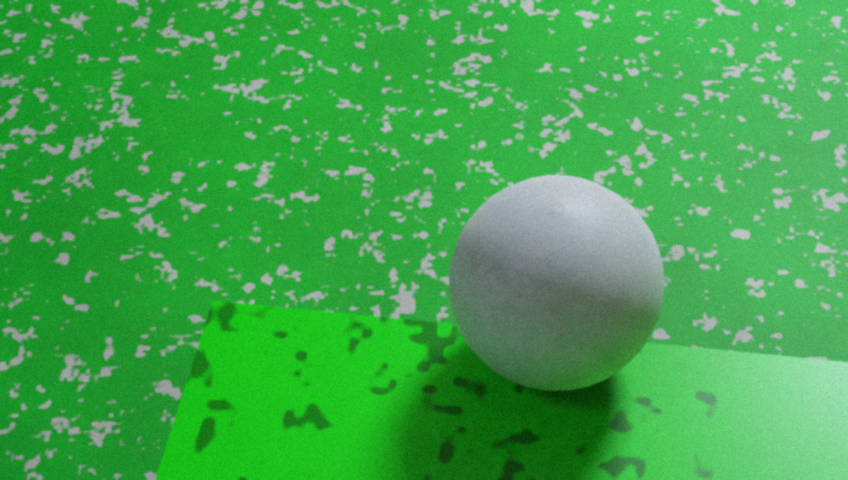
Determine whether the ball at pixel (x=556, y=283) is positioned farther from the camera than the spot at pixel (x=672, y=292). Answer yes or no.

No

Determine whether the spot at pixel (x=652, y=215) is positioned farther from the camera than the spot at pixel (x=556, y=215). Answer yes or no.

Yes

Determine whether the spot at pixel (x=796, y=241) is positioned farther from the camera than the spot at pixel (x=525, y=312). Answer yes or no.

Yes

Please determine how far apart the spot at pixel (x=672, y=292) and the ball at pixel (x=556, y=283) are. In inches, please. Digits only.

2.4

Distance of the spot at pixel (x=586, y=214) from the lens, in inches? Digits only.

13.1

